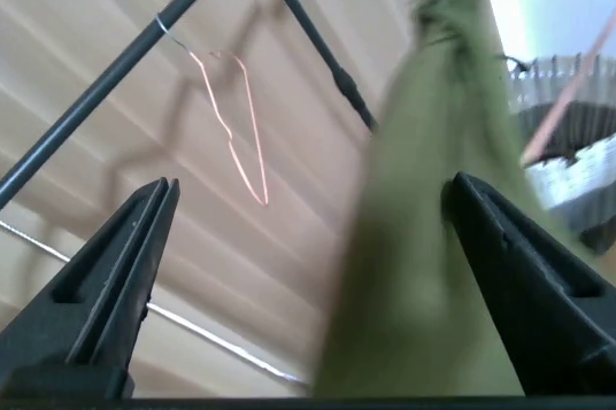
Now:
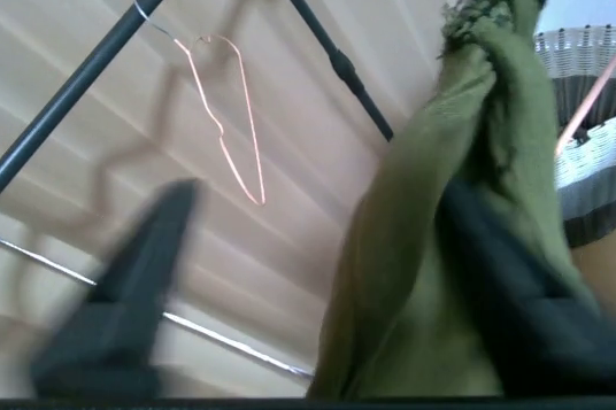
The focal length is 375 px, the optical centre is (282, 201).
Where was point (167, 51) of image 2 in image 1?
[182, 63]
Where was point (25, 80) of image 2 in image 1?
[50, 85]
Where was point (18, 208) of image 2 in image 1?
[36, 201]
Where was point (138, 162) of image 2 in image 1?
[149, 166]
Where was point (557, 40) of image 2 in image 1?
[552, 68]
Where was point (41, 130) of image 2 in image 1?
[65, 129]
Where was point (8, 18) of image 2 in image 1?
[39, 29]
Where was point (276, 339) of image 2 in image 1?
[273, 346]
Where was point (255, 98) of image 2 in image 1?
[262, 111]
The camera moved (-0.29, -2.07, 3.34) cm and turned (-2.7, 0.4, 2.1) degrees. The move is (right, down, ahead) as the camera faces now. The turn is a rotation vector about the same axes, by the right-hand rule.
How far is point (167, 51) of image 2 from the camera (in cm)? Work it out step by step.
Match in image 1: (182, 63)
Lens distortion: small
Corrected for the turn = (182, 63) rotated by (2.7, -0.4, -2.1) degrees = (172, 46)
Parallax in x = 172 - 167 = 5 px, too small to triangulate
Depth ≈ 65.9 cm
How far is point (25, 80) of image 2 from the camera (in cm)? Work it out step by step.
Match in image 1: (50, 85)
Lens distortion: small
Corrected for the turn = (50, 85) rotated by (2.7, -0.4, -2.1) degrees = (38, 74)
Parallax in x = 38 - 25 = 13 px
Pixels from centre = 38 - 282 = -244 px
Depth = (focal length × move right - pixels from centre × move ahead) / parallax = (375 × (-0.29) - (-244) × 3.34) / 13 = (-108.75 - (-814.96)) / 13 = 706.21 / 13 = 54.3 cm
